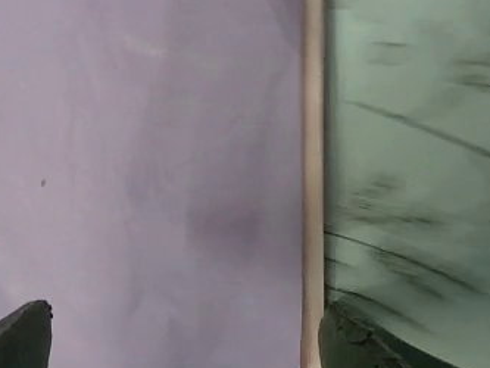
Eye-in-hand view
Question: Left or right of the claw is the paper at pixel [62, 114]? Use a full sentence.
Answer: Compared with the jaws, the paper at pixel [62, 114] is off to the left.

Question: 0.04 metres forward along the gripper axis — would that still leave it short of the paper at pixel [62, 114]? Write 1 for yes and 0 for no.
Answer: 1

